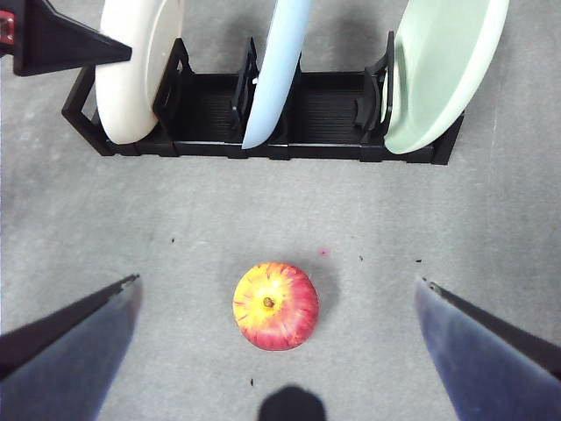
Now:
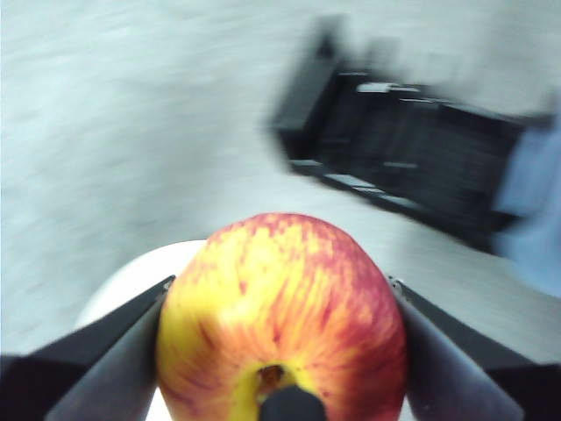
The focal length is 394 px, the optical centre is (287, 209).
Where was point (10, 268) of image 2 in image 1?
out of view
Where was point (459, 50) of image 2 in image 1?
[204, 48]
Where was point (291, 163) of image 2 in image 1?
[98, 146]
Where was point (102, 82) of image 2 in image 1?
out of view
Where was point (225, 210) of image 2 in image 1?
[58, 197]
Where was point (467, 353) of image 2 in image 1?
on the gripper
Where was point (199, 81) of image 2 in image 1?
[21, 120]
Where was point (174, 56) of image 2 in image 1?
out of view
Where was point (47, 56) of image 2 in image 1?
out of view
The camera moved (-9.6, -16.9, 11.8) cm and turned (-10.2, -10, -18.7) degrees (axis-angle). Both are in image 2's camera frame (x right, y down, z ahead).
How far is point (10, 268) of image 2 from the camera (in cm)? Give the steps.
Same point in image 1: out of view, so can't triangulate
Depth: about 38.4 cm
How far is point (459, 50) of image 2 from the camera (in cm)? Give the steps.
Same point in image 1: (204, 48)
Lens distortion: small
Without the rotation = (204, 48) rotated by (10.2, 10, 18.7) degrees = (341, -47)
Shift in x = 341 - 459 = -118 px
Pixels from centre = 341 - 287 = 54 px
Depth = (focal length * move right - pixels from centre * move ahead) / shift = (394 * (-9.6) - 54 * 11.8) / (-118) = (-3782.4 - 637.2) / (-118) = -4419.6 / (-118) = 37.5 cm
